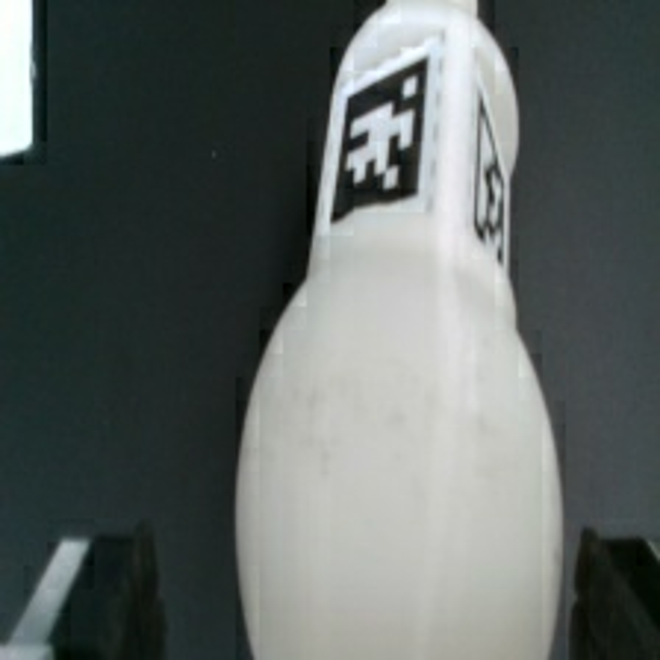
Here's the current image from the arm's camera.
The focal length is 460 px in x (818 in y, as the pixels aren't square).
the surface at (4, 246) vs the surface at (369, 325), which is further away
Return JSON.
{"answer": "surface at (4, 246)"}

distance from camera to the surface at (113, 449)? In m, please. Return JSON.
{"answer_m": 0.124}

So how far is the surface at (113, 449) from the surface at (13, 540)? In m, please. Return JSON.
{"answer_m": 0.028}

